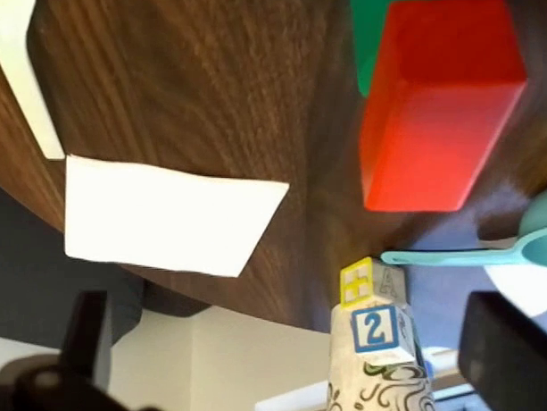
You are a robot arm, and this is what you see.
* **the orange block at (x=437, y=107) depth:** 17.6 cm.
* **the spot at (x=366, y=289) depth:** 44.1 cm.
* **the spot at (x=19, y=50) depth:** 26.2 cm.
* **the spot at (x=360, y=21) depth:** 22.5 cm.
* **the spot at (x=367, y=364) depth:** 40.9 cm.
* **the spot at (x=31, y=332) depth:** 139.2 cm.
